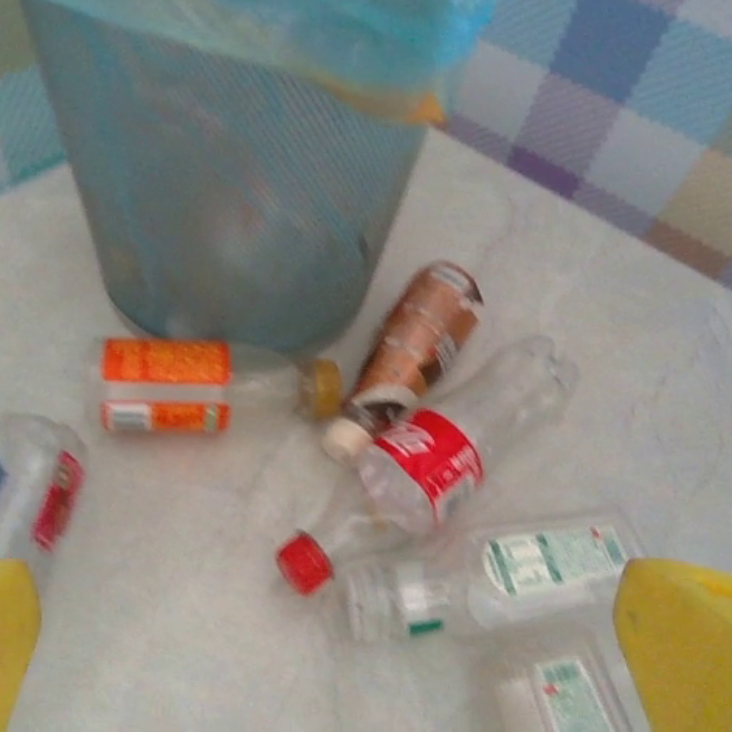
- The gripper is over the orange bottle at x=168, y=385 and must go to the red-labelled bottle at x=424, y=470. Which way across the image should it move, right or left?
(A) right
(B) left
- A
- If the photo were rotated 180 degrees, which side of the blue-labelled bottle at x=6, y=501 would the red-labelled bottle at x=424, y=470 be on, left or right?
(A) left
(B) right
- A
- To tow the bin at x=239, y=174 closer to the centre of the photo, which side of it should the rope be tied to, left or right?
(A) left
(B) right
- B
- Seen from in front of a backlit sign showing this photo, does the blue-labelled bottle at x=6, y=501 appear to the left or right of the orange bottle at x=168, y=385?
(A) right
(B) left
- B
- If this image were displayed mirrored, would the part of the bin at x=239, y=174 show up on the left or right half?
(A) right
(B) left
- A
